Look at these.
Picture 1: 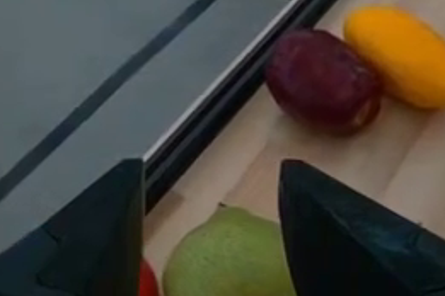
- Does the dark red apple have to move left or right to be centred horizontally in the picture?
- left
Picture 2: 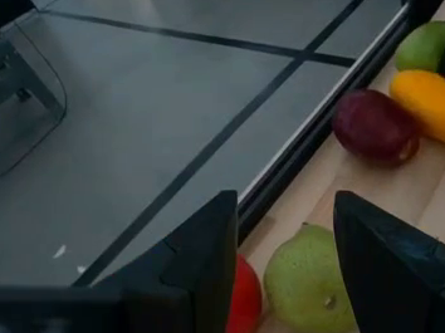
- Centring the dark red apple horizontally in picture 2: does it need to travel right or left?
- left
